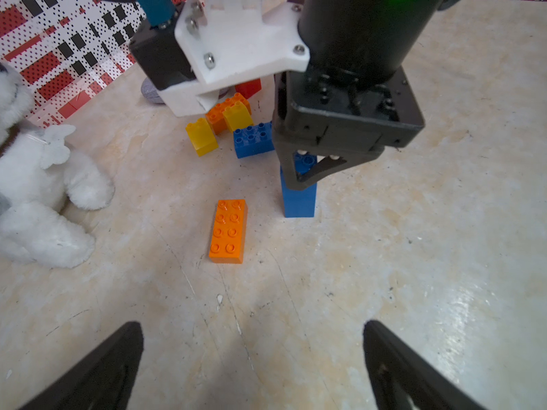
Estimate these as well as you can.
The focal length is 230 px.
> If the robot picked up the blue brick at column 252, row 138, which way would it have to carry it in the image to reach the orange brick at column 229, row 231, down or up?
down
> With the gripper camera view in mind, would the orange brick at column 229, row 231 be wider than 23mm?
yes
